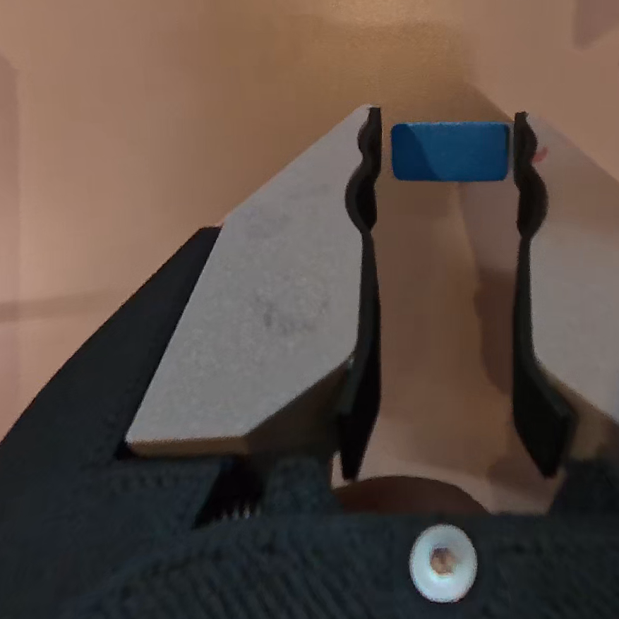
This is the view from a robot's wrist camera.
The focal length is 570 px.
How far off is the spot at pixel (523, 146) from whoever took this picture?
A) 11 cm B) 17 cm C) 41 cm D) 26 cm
A) 11 cm
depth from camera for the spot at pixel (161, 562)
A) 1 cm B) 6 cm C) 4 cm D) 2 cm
B) 6 cm
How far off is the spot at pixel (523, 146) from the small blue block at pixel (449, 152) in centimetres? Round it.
3 cm
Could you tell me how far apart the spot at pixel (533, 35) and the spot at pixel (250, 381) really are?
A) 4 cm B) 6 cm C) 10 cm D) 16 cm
D) 16 cm
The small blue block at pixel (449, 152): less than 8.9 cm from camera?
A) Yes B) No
B) No
